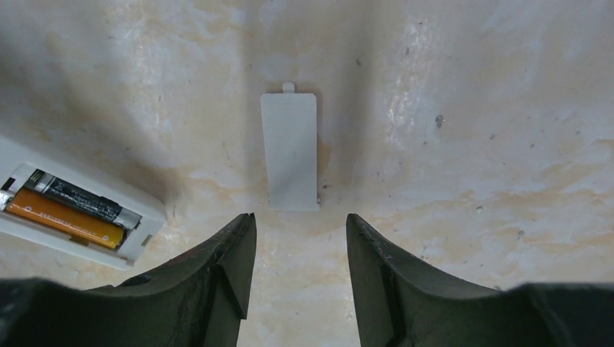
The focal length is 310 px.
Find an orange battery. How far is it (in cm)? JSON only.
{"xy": [30, 205], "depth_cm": 14.1}
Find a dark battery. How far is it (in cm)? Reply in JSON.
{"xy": [45, 183], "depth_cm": 14.2}
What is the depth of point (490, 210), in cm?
15.9
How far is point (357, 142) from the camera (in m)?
0.144
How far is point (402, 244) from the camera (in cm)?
17.5
